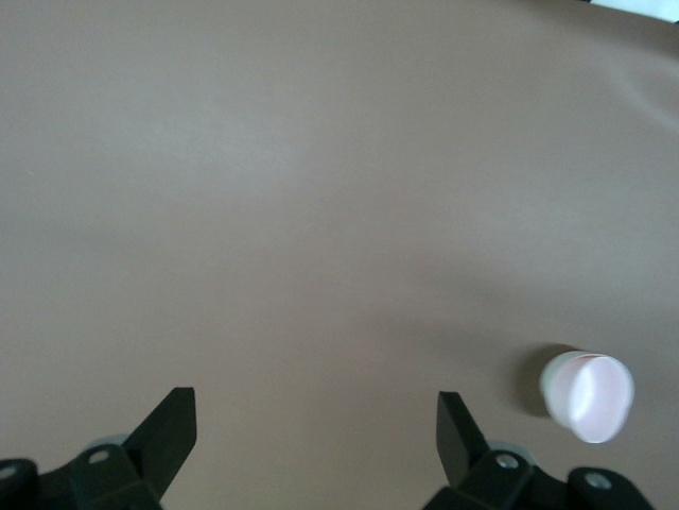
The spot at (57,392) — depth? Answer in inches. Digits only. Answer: 24.8
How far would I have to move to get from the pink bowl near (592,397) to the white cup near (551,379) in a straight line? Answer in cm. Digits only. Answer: 6.2
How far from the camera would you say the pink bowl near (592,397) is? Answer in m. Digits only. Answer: 0.586
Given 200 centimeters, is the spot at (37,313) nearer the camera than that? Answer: yep
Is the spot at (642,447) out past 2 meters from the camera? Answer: nope
